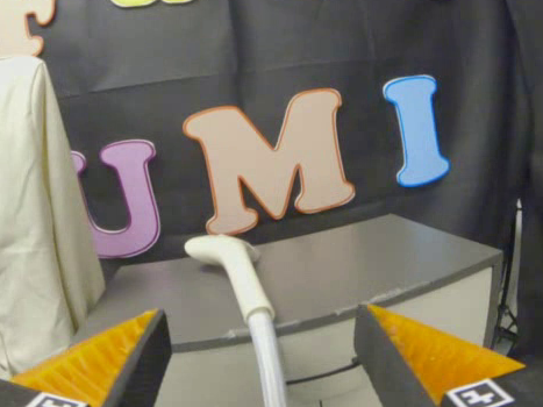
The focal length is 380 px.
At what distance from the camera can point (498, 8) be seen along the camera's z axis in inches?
29.66

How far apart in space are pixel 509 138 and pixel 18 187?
1.071 meters

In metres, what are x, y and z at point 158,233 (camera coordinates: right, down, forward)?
(-0.246, 0.080, 0.800)

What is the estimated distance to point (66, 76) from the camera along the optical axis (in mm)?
693

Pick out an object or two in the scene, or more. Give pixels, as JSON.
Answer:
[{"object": "grey-topped desk", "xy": [372, 268]}]

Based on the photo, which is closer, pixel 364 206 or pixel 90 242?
pixel 90 242

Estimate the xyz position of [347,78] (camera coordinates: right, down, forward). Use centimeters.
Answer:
(17.2, -31.7, 78.6)

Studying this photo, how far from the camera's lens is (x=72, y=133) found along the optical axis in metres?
0.723

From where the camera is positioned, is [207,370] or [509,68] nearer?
[207,370]

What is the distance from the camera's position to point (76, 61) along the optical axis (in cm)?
68.9

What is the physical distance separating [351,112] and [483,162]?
37.6 cm

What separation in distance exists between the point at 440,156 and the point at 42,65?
85.9 cm

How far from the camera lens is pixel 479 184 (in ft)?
2.774

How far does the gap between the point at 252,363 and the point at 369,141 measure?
629mm

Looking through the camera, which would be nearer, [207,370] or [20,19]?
[207,370]

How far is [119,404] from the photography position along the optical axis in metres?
0.084

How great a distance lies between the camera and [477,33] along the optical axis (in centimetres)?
77.9

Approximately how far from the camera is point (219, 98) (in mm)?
754
